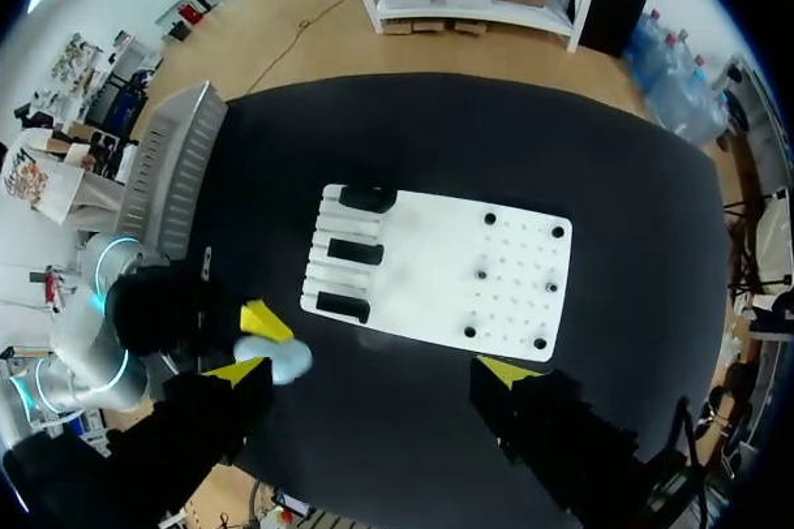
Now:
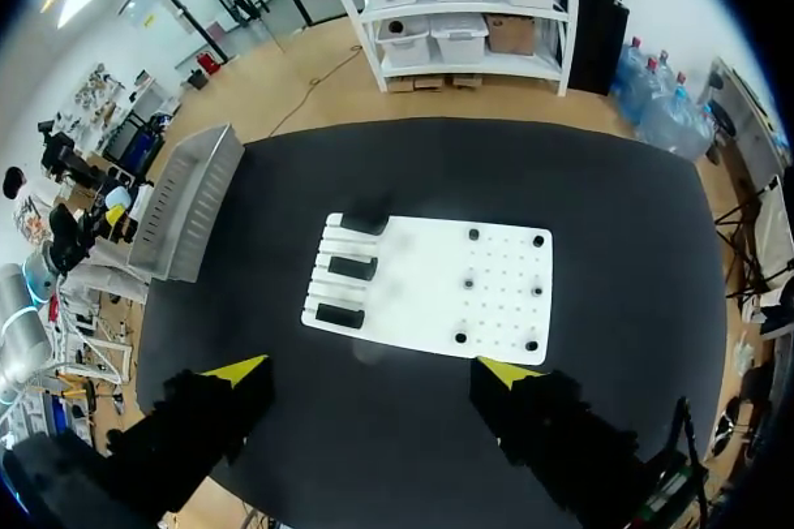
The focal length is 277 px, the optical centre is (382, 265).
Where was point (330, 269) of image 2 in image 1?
[330, 251]
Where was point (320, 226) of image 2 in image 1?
[316, 198]
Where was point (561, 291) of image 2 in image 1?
[575, 286]
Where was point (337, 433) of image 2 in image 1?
[343, 418]
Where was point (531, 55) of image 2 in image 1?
[541, 7]
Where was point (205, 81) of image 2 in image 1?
[187, 31]
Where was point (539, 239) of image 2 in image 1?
[558, 229]
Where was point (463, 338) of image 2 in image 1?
[472, 332]
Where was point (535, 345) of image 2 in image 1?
[543, 344]
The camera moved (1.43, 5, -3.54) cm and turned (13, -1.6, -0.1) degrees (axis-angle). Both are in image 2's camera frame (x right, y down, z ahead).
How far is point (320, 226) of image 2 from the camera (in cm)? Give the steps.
Match in image 1: (316, 198)
Lens distortion: small
Without the rotation = (316, 198) rotated by (-13, 1.6, 0.1) degrees = (326, 262)
Disparity in y = 262 - 226 = 36 px
Pixels from centre = 262 - 265 = -3 px
Depth = (focal length * move down - pixels from centre * move ahead) / disparity = (277 * 5 - (-3) * (-3.54)) / 36 = (1385 - 10.62) / 36 = 1374.38 / 36 = 38.2 cm
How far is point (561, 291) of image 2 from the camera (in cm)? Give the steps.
Match in image 1: (575, 286)
Lens distortion: too large to triangulate
Depth by eye ≈ 26.8 cm
